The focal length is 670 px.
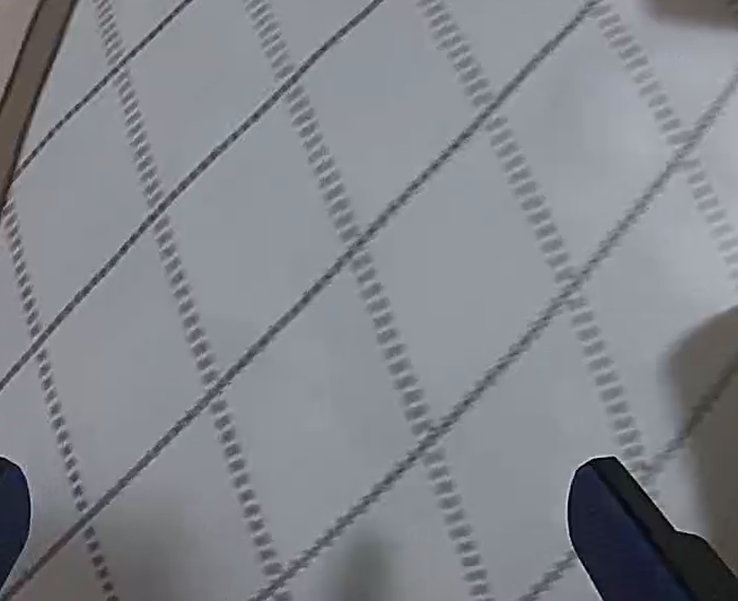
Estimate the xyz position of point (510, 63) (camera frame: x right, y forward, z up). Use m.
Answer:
(0.048, 0.210, 0.077)

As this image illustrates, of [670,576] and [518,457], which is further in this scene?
[518,457]

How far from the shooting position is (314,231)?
0.677ft

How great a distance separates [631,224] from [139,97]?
17.2 centimetres

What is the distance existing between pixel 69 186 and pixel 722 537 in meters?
0.247

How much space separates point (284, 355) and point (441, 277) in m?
0.053

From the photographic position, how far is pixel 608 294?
194 millimetres

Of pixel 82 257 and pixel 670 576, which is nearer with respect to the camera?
pixel 670 576

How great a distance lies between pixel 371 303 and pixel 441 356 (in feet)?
0.086

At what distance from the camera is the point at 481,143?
206mm

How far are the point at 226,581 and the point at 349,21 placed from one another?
0.188 m

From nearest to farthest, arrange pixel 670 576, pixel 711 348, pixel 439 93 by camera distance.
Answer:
pixel 670 576
pixel 711 348
pixel 439 93

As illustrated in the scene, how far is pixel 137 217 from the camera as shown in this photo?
21.3 cm

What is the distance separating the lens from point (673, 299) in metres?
0.192

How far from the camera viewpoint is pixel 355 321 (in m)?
0.200

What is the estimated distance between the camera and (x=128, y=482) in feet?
0.652

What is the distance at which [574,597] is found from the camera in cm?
18.0

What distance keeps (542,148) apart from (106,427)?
0.165 meters

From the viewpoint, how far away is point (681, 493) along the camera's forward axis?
18.2 centimetres

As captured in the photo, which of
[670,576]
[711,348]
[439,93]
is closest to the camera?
[670,576]

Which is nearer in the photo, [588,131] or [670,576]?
[670,576]

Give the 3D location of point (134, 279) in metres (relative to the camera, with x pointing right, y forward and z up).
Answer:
(-0.076, 0.209, 0.007)

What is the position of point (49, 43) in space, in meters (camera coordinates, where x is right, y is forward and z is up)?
(-0.125, 0.229, 0.102)
